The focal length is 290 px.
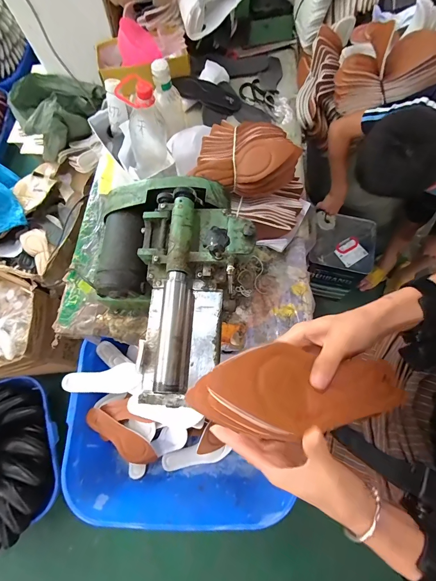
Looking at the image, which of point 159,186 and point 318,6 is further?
point 318,6

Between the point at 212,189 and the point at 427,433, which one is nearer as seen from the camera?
the point at 427,433

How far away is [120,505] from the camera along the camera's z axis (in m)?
0.747

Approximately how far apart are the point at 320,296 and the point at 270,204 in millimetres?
797

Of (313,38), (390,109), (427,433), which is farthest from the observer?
(313,38)

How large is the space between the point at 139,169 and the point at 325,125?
1.910 feet

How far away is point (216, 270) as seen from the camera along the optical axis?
1.644ft

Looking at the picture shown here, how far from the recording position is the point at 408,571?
245 mm

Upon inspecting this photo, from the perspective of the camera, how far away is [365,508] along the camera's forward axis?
248mm

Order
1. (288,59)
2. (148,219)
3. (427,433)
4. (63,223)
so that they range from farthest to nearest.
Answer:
1. (63,223)
2. (288,59)
3. (148,219)
4. (427,433)

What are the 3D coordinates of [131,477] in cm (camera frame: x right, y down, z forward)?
(-24.3, 52.5, 82.7)

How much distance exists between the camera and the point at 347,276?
44.30 inches

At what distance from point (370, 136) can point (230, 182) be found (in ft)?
0.956

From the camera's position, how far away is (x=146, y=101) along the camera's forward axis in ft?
1.831

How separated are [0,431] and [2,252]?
66.5 centimetres

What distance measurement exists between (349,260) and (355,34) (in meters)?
0.658

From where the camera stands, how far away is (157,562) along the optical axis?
137.4 centimetres

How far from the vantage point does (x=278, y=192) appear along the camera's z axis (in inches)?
28.10

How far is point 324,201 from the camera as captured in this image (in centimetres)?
97.0

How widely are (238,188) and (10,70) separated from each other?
6.440 feet

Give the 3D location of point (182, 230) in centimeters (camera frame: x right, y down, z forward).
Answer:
(-5.7, -9.7, 47.6)

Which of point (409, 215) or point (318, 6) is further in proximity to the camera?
point (409, 215)

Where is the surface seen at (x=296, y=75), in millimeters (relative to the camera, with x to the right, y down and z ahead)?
(240, -655, 897)
